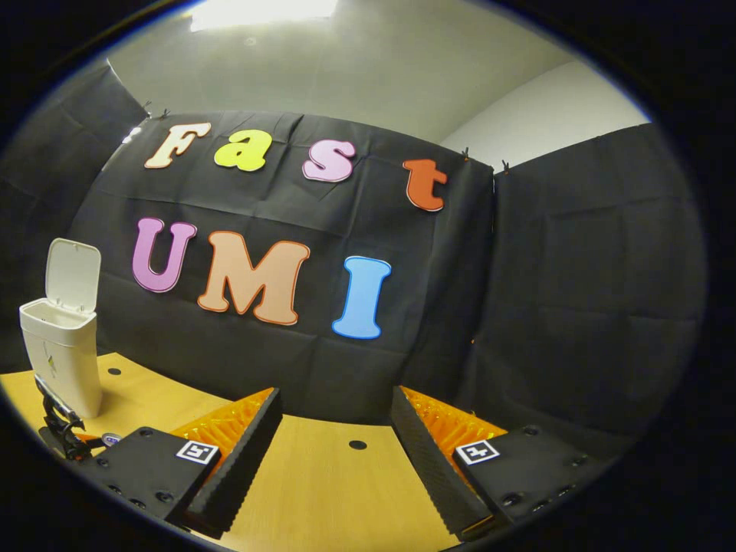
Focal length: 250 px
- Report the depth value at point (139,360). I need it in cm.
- 62.8 cm
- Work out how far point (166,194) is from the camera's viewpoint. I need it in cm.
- 75.1 cm
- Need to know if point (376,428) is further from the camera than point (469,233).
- no
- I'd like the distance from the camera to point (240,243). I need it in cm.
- 78.9 cm
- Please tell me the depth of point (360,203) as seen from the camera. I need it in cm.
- 90.3 cm
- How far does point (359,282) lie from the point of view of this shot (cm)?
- 85.0 cm
